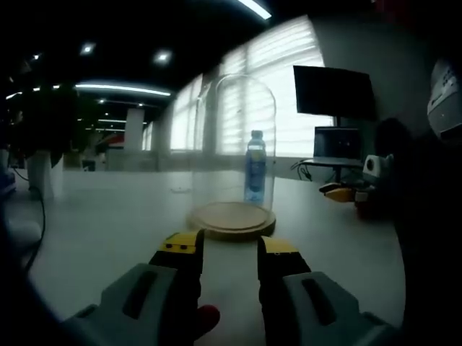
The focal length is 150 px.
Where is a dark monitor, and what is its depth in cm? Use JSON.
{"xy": [334, 92], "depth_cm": 78.9}
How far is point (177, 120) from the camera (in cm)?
385.5
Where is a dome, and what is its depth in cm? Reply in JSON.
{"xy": [238, 144], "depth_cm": 25.1}
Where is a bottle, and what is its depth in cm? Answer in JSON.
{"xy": [254, 169], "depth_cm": 25.6}
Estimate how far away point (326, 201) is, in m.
0.43
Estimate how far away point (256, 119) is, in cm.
24.4
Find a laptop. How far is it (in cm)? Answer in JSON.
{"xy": [336, 148], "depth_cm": 91.0}
